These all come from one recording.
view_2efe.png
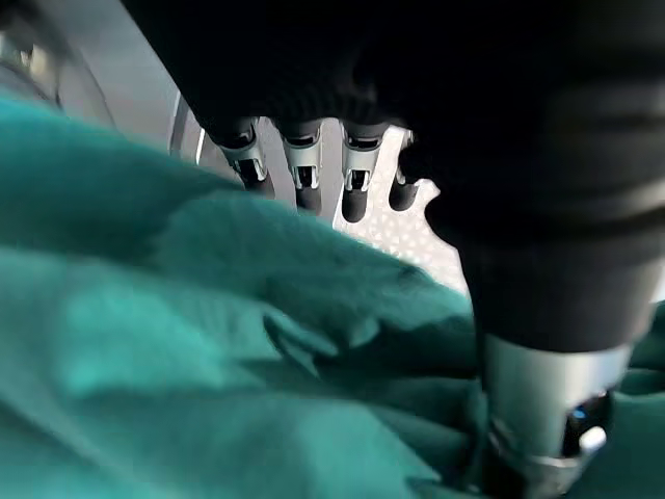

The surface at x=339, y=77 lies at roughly 69 millimeters from the camera.
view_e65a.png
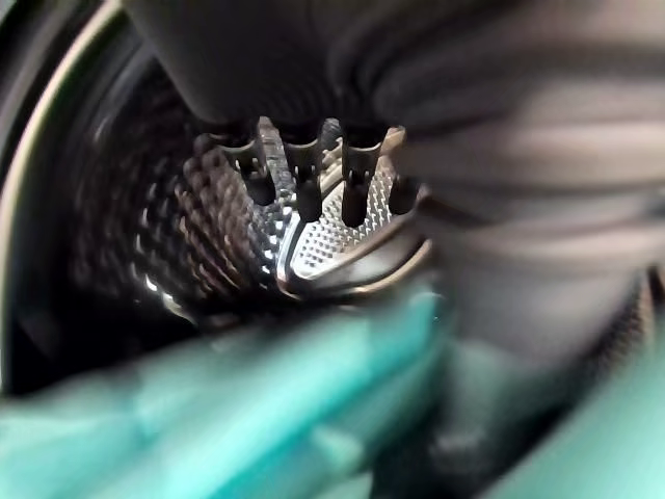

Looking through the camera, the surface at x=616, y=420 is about 70 millimeters away.
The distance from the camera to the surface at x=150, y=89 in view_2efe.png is 264 millimeters.
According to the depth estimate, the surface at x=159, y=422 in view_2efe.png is 87 millimeters from the camera.
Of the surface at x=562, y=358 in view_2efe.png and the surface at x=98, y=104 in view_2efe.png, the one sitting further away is the surface at x=98, y=104 in view_2efe.png.
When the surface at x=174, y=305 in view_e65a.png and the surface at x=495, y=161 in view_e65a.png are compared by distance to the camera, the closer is the surface at x=495, y=161 in view_e65a.png.
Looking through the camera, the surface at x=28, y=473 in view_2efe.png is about 72 millimeters away.
